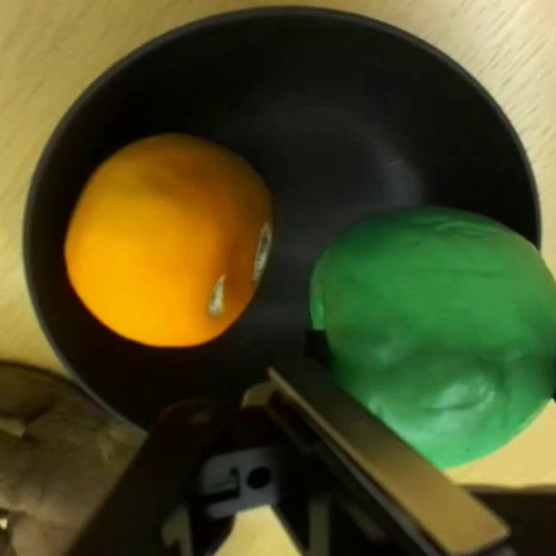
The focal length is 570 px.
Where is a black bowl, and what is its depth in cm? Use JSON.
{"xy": [339, 130], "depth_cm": 22.9}
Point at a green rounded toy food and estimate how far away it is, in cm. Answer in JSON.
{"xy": [438, 294], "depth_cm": 14.5}
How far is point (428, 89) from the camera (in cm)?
18.1
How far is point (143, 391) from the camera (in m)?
0.225
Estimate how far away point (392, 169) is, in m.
0.238
